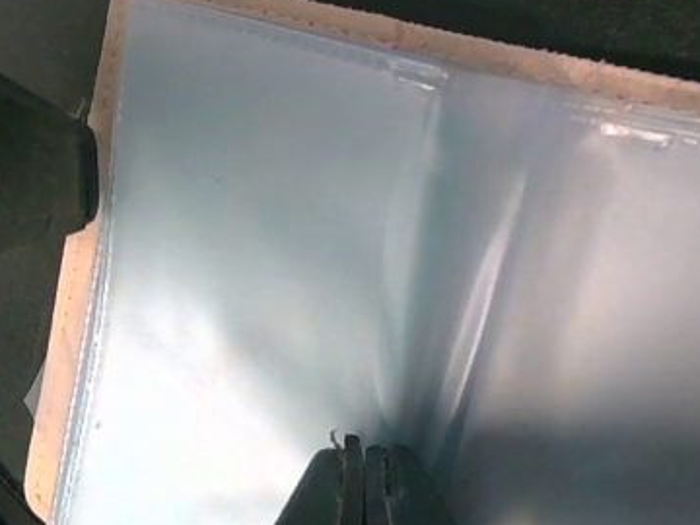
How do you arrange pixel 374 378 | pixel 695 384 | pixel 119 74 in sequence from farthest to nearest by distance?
pixel 119 74 → pixel 374 378 → pixel 695 384

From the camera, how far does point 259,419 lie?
10.3 centimetres

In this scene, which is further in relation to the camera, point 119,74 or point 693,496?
point 119,74

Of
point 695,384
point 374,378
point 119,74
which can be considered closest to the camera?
point 695,384

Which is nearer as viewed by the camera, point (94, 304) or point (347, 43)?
point (347, 43)

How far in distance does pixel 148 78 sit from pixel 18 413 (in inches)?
3.33

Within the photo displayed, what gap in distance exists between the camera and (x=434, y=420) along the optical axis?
87mm

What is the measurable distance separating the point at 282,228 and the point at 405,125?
2.2 cm

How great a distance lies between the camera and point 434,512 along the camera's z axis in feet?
0.243

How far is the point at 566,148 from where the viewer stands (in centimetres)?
7.7

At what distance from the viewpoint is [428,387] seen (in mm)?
87

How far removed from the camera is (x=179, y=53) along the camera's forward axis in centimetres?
11.3

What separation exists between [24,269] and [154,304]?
0.058 meters

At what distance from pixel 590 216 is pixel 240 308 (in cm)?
5.0

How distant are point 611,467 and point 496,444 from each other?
0.040 feet

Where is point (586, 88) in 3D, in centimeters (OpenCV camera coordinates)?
(2.4, -1.8, 7.6)

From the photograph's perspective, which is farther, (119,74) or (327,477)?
(119,74)

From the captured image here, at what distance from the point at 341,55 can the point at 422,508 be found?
54 mm

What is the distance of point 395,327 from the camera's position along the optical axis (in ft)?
0.289

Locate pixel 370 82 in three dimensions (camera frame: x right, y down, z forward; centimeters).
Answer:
(0.2, -2.2, 9.1)

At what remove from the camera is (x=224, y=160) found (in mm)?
106

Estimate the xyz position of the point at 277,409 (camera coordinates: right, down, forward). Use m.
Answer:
(-0.010, 0.019, 0.101)

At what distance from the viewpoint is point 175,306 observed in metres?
0.113
